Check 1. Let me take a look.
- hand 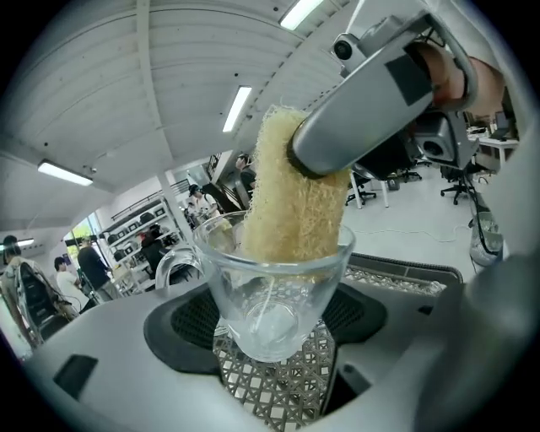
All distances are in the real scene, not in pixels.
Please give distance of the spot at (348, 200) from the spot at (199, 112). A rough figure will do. 3.5 metres.
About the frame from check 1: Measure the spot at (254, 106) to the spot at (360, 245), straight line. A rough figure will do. 3.3 metres.
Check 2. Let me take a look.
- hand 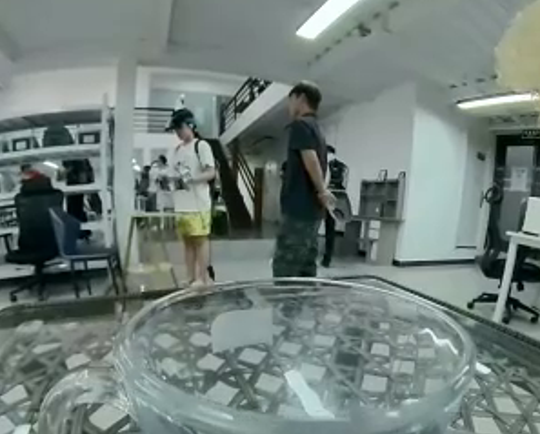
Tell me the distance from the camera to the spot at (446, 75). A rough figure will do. 3.4 metres.
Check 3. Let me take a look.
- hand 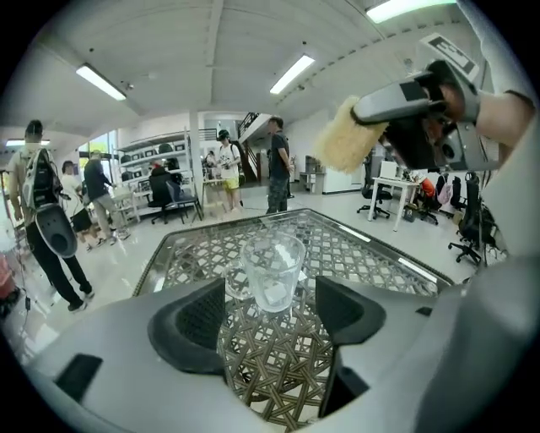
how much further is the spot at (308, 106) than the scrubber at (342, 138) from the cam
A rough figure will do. 2.9 metres.
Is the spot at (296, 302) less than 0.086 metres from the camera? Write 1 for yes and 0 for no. 0
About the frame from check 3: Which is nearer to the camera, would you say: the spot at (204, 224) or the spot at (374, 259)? The spot at (374, 259).
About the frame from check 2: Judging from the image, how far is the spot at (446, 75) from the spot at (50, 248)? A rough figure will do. 5.0 metres.
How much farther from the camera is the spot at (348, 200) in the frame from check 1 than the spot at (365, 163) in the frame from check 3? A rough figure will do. 0.5 metres.
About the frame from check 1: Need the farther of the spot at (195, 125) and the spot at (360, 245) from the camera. The spot at (195, 125).
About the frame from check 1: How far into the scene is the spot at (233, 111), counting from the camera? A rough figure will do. 1.8 metres.
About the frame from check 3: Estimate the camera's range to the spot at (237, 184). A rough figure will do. 2.4 metres.
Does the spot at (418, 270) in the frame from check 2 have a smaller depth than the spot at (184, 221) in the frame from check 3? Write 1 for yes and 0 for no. 0
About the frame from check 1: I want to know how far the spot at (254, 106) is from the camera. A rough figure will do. 2.3 metres.
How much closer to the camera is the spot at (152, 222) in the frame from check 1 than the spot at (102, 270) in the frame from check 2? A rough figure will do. 0.7 metres.
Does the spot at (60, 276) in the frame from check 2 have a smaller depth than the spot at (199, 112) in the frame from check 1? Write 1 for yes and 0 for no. 0
